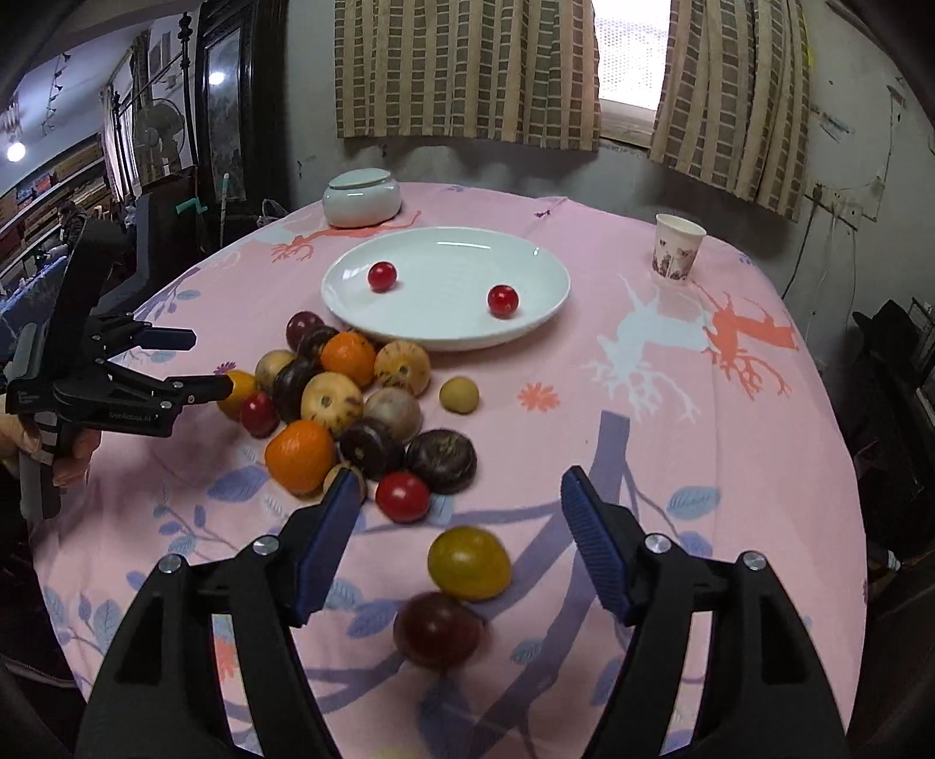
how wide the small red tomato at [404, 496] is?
3.2 centimeters

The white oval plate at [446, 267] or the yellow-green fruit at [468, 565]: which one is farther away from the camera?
the white oval plate

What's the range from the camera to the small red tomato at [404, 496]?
19.0 centimeters

